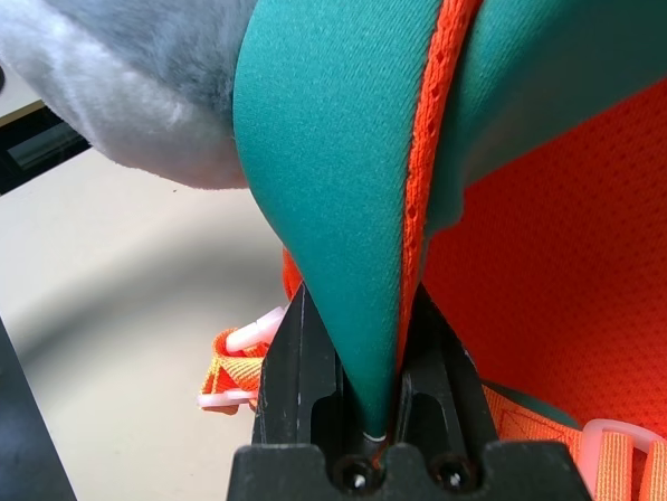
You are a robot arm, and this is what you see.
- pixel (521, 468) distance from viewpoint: 6.3 cm
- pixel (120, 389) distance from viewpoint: 32.5 cm
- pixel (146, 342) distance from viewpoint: 35.8 cm
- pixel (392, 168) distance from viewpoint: 6.9 cm
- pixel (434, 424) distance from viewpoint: 7.7 cm
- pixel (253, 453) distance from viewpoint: 6.4 cm
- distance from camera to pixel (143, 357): 34.5 cm
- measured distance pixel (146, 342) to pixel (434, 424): 33.3 cm
